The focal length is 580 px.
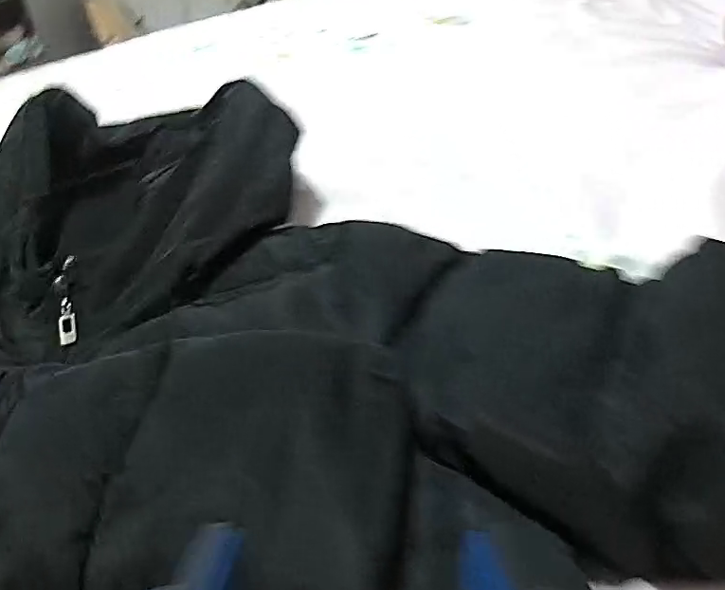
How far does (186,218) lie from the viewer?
0.320 metres

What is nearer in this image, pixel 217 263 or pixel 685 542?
pixel 685 542

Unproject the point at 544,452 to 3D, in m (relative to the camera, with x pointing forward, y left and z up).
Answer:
(0.195, -0.065, -0.054)

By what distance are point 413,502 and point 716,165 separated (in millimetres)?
359

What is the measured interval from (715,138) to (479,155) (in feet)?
0.677

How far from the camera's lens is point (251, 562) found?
170 mm

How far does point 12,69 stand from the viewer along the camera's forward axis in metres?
1.443

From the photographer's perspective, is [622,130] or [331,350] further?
[622,130]

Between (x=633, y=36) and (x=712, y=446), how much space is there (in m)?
0.651

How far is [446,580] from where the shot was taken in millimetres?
173

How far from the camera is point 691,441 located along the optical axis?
172mm

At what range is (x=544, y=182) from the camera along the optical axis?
39.7 centimetres

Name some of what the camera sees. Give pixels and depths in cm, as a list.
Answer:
- black hooded puffer jacket (203, 440): 20.2 cm
- pink bed (544, 137): 45.1 cm

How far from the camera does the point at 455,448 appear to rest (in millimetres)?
212

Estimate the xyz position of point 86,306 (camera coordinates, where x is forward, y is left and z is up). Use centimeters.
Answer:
(31.6, 16.0, -0.3)

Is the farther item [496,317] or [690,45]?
[690,45]

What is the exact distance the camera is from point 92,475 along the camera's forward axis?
0.197m

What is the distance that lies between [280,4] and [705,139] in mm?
870
